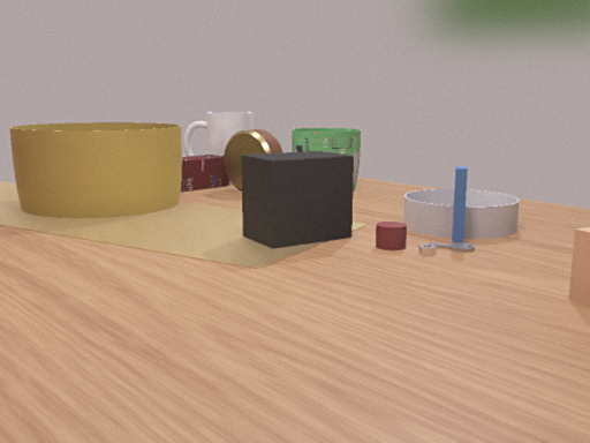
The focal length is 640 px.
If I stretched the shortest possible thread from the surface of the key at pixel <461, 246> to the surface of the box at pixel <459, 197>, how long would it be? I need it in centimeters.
0.8

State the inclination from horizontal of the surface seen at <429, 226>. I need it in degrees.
90

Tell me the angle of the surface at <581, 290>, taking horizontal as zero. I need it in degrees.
90

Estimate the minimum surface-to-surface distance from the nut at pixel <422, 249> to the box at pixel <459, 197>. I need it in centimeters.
4.0

